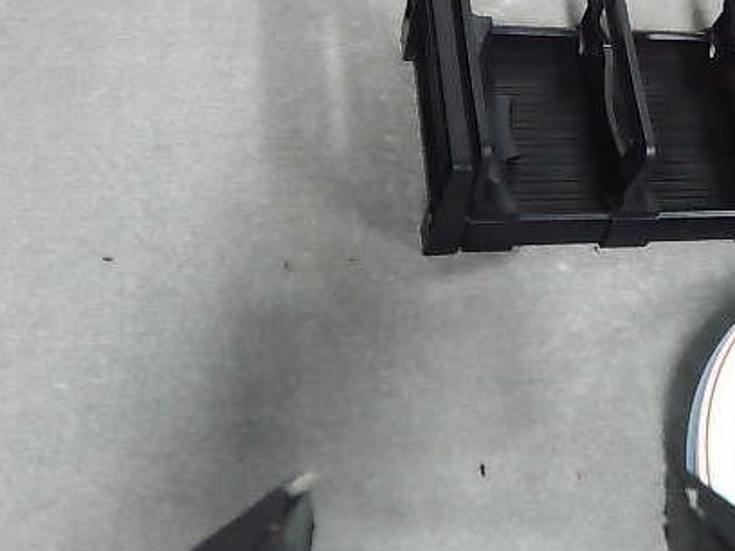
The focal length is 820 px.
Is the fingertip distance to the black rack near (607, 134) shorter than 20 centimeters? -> no
